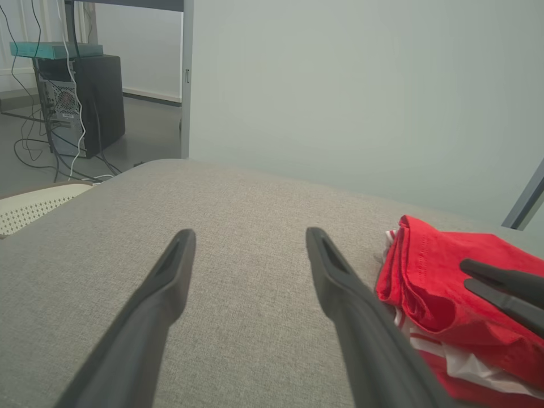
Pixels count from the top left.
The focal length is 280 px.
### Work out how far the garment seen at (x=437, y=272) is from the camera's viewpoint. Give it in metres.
0.264 metres

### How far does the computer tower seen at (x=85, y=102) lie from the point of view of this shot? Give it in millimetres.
1196 millimetres

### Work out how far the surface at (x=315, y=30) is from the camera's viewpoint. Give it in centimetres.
68.7 centimetres

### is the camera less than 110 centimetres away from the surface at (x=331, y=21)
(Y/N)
Y

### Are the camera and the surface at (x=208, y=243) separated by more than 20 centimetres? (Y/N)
Y

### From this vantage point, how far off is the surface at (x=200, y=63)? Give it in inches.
30.0 inches

